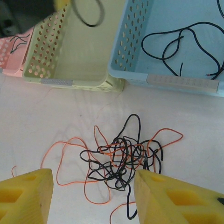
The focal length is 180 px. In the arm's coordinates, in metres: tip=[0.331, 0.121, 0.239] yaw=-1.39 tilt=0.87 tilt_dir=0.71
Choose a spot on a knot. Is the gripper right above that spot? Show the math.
Knot: at (122, 158)
Spot straight below the gripper: (168, 166)
Gap right in the picture ≈ -0.072 m
Gap up in the picture ≈ 0.012 m
Picture right, in the arm's axes = (cos(yaw), sin(yaw)) = (cos(-1.39), sin(-1.39)) = (0.180, -0.984)
Picture up, in the arm's axes = (-sin(yaw), cos(yaw)) = (0.984, 0.180)
Move = gap right × picture right + gap up × picture up = -0.072 × (0.180, -0.984) + 0.012 × (0.984, 0.180) = (-0.001, 0.073) m
New position = tip + move = (0.331, 0.121) + (-0.001, 0.073) = (0.330, 0.194) m
Length of the move = √((-0.001)² + 0.073²) = 0.073 m
Lined up (within 0.02 m)? 0.073 ≥ 0.02, so no
